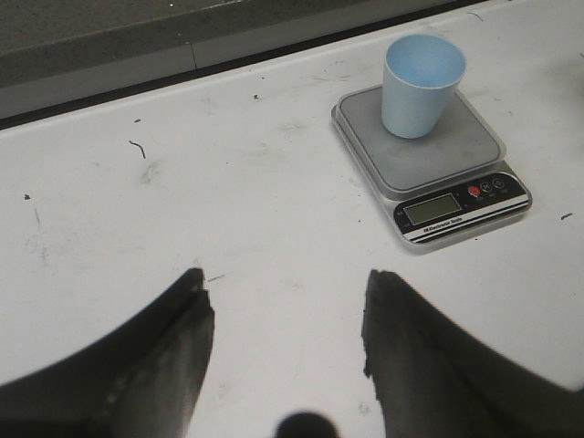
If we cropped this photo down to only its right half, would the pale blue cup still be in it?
Yes.
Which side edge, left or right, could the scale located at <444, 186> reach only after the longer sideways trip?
Left.
